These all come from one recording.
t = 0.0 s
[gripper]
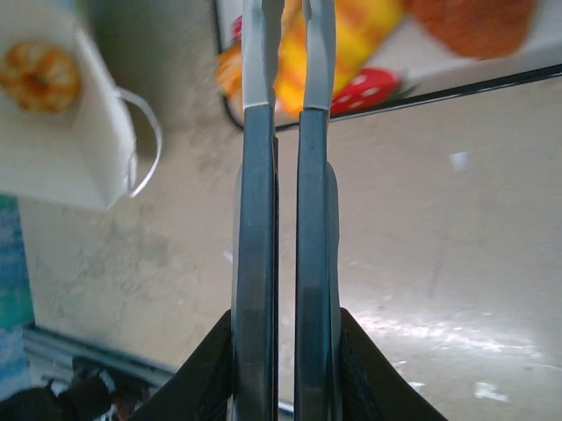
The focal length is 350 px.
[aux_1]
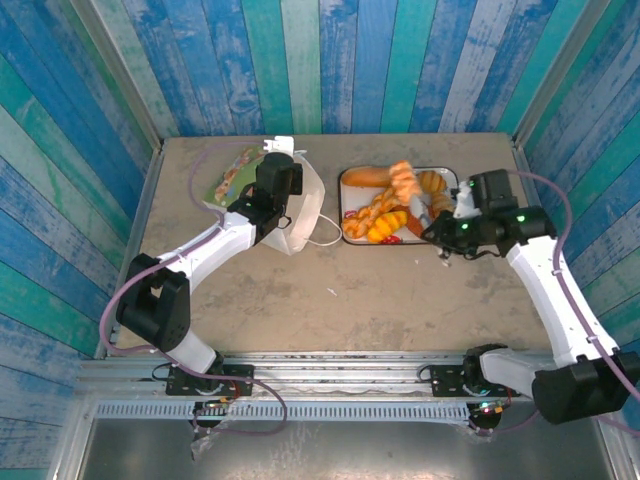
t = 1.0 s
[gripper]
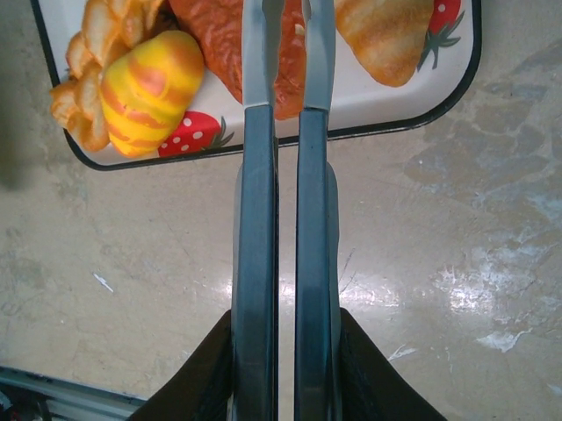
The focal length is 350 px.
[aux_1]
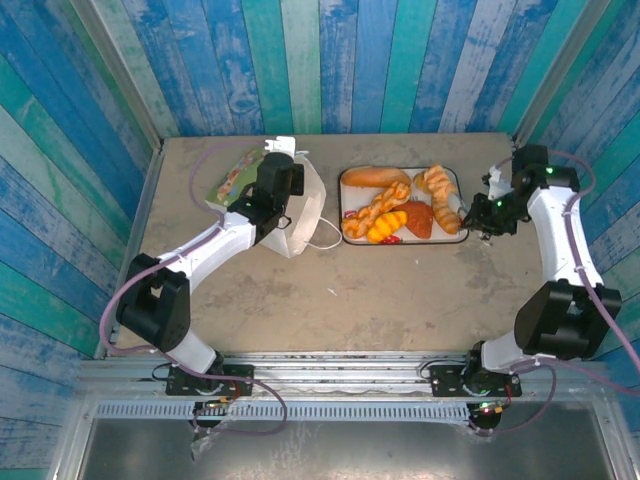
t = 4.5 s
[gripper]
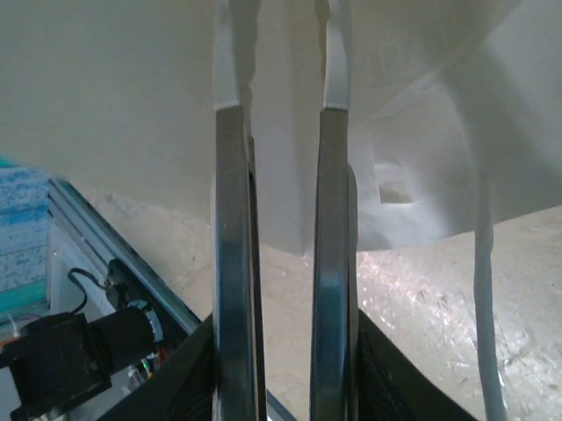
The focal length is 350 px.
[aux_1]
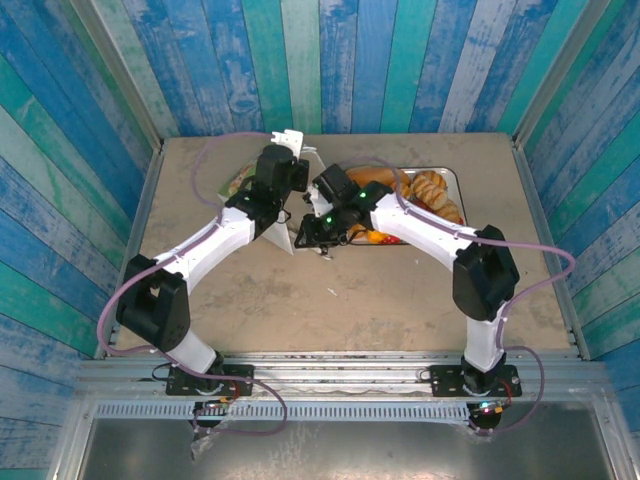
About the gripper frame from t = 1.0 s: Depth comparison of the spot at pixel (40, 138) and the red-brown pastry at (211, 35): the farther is the spot at pixel (40, 138).
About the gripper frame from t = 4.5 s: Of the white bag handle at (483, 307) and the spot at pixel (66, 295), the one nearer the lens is the white bag handle at (483, 307).
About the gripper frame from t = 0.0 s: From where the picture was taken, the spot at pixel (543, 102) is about 22.0 centimeters away.
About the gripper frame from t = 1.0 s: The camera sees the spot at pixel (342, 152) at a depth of 25.4 centimeters.
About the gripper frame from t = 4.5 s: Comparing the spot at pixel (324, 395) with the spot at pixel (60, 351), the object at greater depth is the spot at pixel (60, 351).
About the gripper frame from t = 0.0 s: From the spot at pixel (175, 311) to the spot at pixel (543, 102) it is 42.7 centimeters.
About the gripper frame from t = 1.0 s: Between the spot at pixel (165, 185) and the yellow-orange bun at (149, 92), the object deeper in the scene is the spot at pixel (165, 185).
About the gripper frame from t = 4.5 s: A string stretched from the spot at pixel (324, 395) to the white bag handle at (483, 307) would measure 15.6 centimeters.
